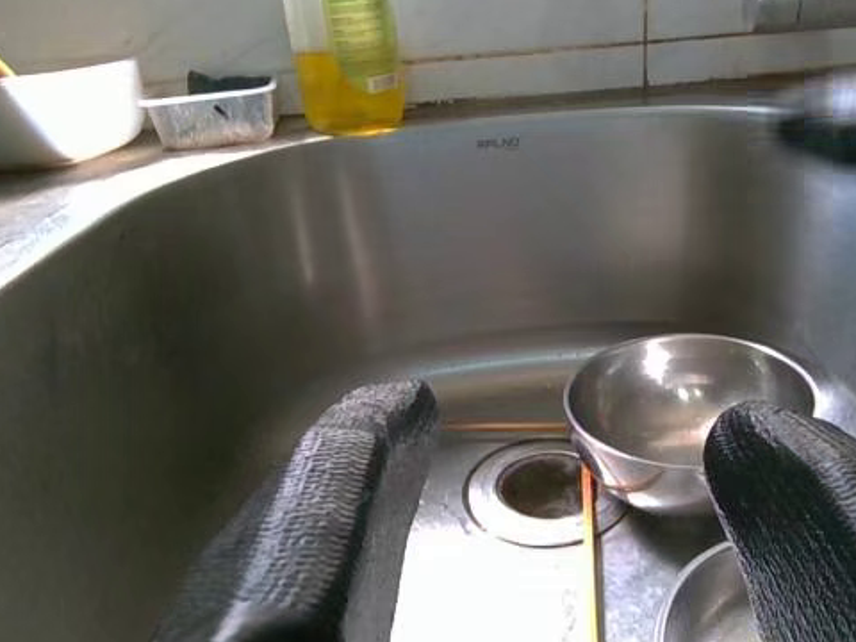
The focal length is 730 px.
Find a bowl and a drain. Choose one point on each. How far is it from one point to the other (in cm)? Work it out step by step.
Bowl: at (644, 403), depth ~ 46.2 cm
Drain: at (525, 498), depth ~ 45.3 cm
Offset across the image ~ 9.6 cm
Depth offset = 46.2 - 45.3 = 0.9 cm
Total distance = sqrt(offset across the image**2 + depth offset**2) = sqrt(9.6**2 + 0.9**2) = 9.6 cm
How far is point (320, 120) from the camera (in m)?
0.47
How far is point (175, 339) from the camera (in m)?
0.38
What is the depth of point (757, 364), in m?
0.45
